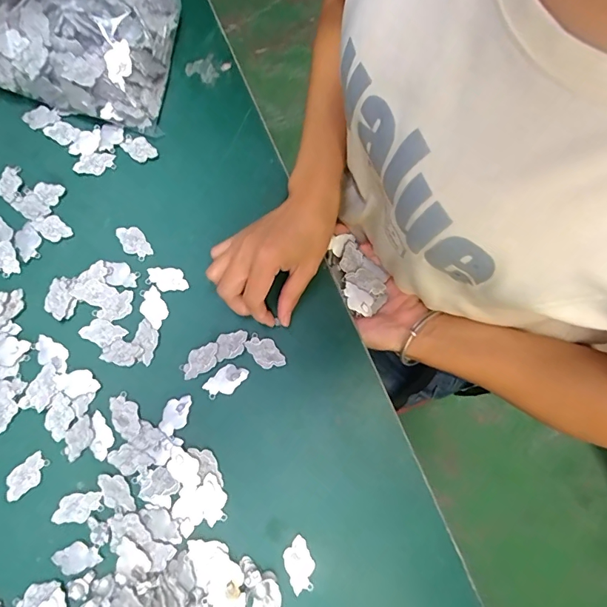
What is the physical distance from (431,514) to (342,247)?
243 mm

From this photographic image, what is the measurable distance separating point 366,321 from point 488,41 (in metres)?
0.252

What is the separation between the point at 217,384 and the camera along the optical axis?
1.208ft

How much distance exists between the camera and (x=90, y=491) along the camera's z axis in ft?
1.143

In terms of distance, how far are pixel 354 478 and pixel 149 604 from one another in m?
0.182

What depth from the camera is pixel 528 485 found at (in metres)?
1.048

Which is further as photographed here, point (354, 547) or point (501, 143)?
point (354, 547)

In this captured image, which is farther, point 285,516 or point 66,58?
point 66,58

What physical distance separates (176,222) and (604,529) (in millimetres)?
1200

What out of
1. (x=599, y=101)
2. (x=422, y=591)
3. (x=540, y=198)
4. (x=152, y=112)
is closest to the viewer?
(x=599, y=101)

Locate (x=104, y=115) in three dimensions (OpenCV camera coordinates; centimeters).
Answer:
(-19.4, -18.3, 41.7)

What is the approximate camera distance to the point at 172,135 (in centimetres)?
42.6

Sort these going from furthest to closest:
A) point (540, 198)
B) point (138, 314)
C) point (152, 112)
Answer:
1. point (152, 112)
2. point (138, 314)
3. point (540, 198)

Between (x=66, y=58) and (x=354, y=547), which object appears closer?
(x=354, y=547)

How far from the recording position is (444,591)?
332 millimetres

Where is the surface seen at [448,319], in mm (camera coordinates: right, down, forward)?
(133, 15, 392)

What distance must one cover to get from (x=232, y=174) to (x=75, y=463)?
0.294 metres

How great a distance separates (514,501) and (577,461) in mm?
186

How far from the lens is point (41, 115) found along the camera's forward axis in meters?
0.428

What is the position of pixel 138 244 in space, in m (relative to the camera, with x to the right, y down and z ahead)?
(-0.154, -0.055, 0.397)

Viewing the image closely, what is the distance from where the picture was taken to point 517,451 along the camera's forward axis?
1.063m

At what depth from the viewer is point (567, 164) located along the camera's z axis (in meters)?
0.178

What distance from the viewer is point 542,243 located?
19.9 centimetres
